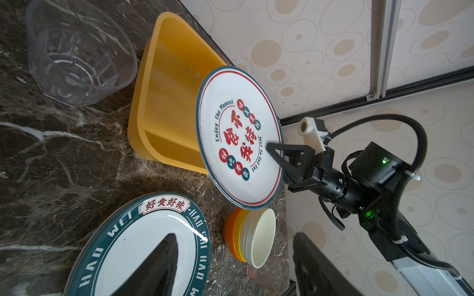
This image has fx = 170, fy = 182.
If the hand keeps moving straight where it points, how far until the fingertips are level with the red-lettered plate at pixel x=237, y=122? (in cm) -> 18.5 cm.
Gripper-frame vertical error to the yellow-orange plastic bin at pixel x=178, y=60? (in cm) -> 8.6 cm up.
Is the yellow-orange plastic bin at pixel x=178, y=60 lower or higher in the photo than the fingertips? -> Higher.
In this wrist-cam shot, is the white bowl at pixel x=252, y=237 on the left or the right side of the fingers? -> Right.
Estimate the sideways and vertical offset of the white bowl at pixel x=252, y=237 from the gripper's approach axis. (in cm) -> 3.7 cm right; 20.1 cm down.
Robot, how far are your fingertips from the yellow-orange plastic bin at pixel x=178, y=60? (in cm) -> 36.5 cm.
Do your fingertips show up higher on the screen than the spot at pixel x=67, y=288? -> Yes.
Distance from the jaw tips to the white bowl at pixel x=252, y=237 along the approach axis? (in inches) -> 6.0 in.
